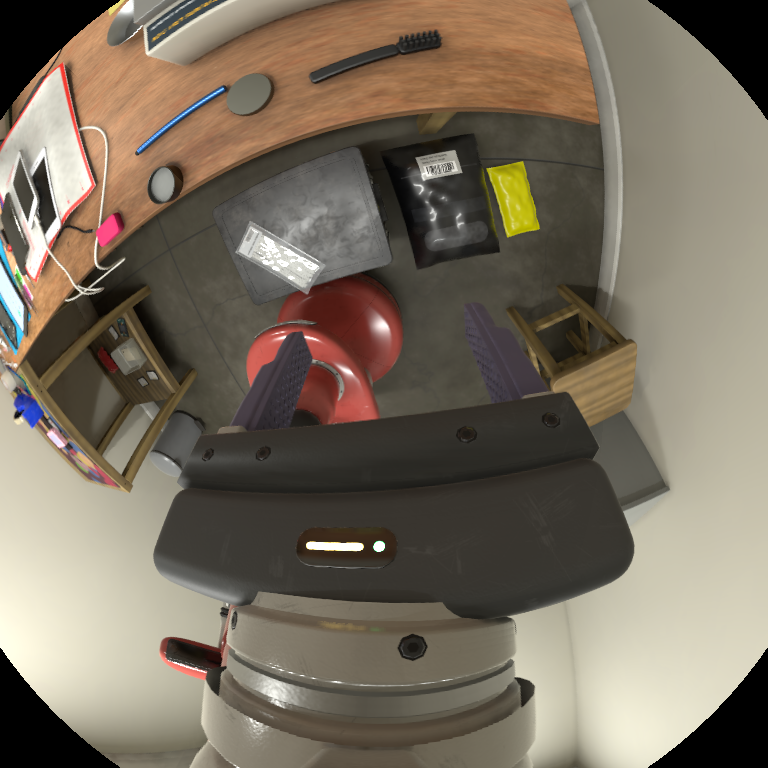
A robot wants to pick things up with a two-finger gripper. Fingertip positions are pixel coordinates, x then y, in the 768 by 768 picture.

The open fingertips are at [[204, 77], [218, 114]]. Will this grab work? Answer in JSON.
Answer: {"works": false, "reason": "off_balance"}

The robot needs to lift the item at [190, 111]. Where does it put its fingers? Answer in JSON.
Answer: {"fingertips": [[174, 105], [179, 140]]}

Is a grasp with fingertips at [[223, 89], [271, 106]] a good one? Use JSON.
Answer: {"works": false, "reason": "blocked"}

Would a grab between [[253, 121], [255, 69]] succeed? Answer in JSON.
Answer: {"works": true}

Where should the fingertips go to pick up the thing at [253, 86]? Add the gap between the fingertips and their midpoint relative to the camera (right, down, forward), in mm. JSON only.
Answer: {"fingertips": [[230, 124], [275, 67]], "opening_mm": 65, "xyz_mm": [-112, -244, 126]}

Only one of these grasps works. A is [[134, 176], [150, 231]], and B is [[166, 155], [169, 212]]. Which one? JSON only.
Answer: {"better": "B", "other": "misses"}

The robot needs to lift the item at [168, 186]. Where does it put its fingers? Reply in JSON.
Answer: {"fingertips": [[167, 212], [168, 155]]}

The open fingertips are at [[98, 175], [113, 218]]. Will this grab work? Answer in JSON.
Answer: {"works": false, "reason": "finger_hits_object"}

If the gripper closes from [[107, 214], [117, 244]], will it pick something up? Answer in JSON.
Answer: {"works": true}

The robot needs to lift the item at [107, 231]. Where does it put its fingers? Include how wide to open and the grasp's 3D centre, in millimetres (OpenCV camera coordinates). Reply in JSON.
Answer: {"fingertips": [[106, 213], [118, 245]], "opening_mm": 48, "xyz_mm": [-321, -183, 181]}

